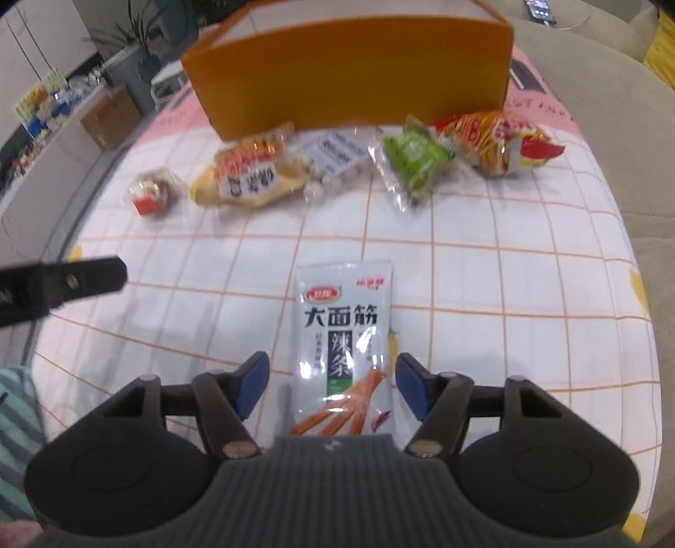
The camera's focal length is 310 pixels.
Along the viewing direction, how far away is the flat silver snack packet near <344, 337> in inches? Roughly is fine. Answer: Seen from the camera, the flat silver snack packet near <344, 337> lies at a depth of 7 inches.
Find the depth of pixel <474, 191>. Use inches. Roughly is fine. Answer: From the look of it, pixel <474, 191> is 9 inches from the camera.
